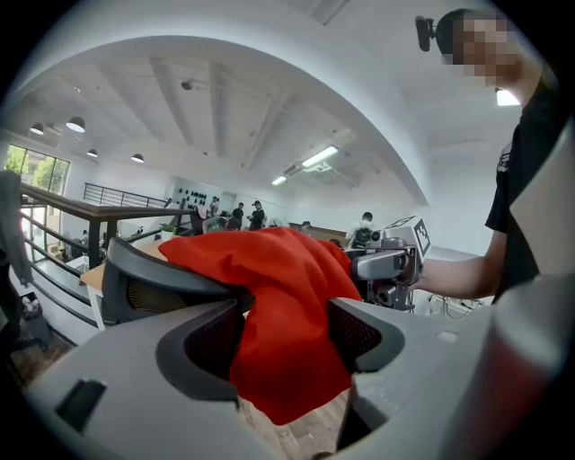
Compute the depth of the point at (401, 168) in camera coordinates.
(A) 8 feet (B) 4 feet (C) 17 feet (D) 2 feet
(B)
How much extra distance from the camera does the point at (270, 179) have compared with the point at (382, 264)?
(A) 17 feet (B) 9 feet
(A)
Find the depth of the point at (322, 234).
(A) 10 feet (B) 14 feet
(B)
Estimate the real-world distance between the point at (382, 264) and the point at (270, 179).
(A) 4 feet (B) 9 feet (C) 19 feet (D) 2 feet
(C)
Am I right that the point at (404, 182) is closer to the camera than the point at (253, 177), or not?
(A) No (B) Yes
(B)
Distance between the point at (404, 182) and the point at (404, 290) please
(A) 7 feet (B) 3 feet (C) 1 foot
(A)
